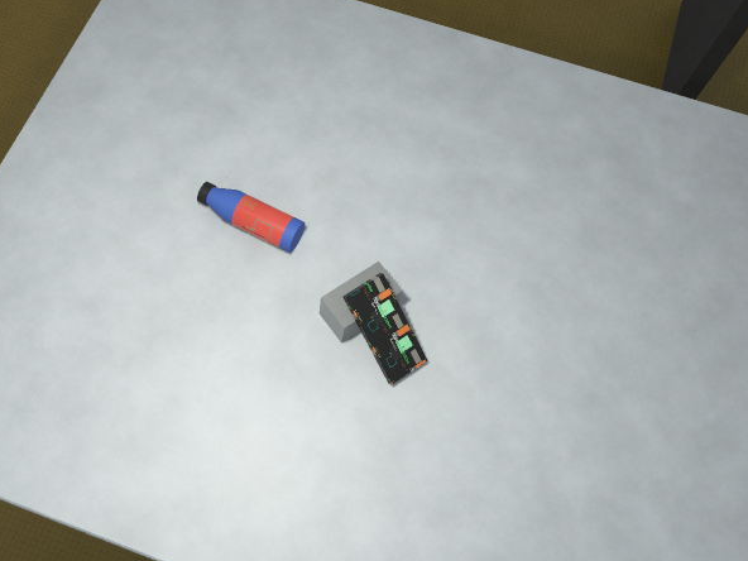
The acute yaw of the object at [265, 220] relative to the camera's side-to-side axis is 26 deg.
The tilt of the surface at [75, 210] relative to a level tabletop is 0 deg.
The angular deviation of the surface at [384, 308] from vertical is 56 deg.
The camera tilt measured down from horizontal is 64 deg.
